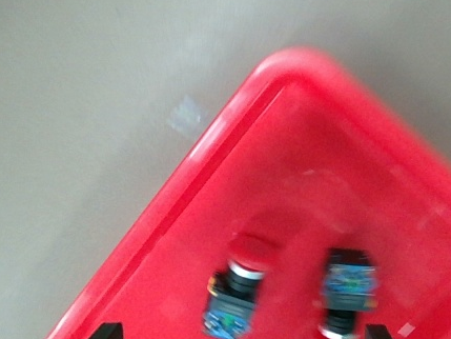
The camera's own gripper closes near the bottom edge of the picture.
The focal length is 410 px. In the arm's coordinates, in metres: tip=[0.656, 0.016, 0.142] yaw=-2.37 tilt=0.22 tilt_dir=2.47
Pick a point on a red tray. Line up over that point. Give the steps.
Red tray: at (352, 162)
Where the gripper would land: (251, 201)
Gap right in the image ≈ 0.075 m
Gap up in the image ≈ 0.027 m
Image right, in the arm's axes = (cos(yaw), sin(yaw)) = (cos(-2.37), sin(-2.37)) = (-0.717, -0.697)
Image up, in the arm's axes = (-sin(yaw), cos(yaw)) = (0.697, -0.717)
Move = gap right × image right + gap up × image up = 0.075 × (-0.717, -0.697) + 0.027 × (0.697, -0.717) = (-0.035, -0.072) m
Target = tip + move = (0.656, 0.016) + (-0.035, -0.072) = (0.621, -0.056) m
Distance to move = √((-0.035)² + (-0.072)²) = 0.080 m
Lined up to begin with (within 0.02 m)? 0.080 ≥ 0.02, so no
